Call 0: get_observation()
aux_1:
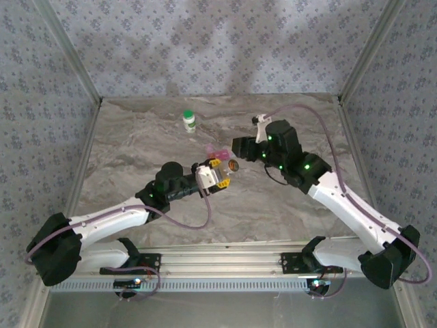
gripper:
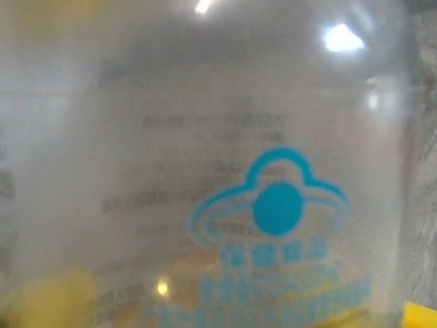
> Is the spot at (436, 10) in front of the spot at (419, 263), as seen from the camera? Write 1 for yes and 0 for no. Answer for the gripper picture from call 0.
0
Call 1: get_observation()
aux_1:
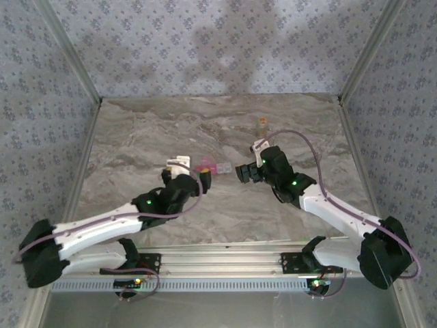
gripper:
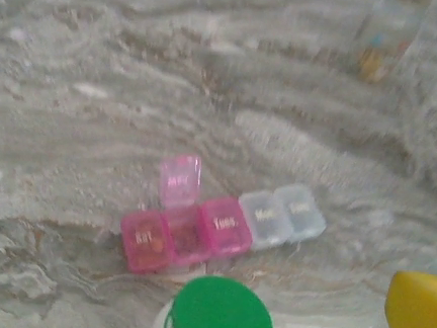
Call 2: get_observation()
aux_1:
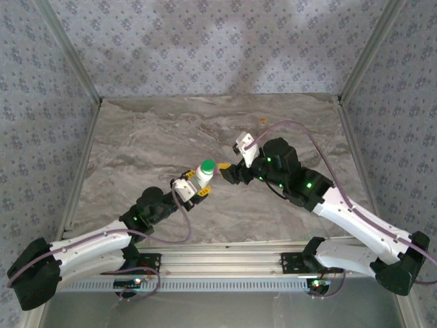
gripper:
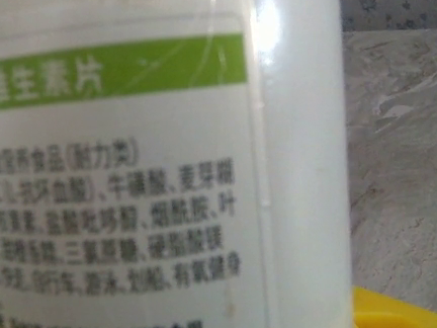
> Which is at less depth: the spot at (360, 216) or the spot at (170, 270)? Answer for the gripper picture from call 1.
The spot at (170, 270)
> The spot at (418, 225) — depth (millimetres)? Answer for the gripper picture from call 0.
Approx. 330 millimetres
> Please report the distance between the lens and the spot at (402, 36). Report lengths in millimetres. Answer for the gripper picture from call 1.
Approx. 391 millimetres
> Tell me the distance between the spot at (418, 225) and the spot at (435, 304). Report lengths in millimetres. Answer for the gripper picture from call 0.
Approx. 66 millimetres
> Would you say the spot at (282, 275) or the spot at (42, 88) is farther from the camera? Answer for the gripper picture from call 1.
The spot at (42, 88)
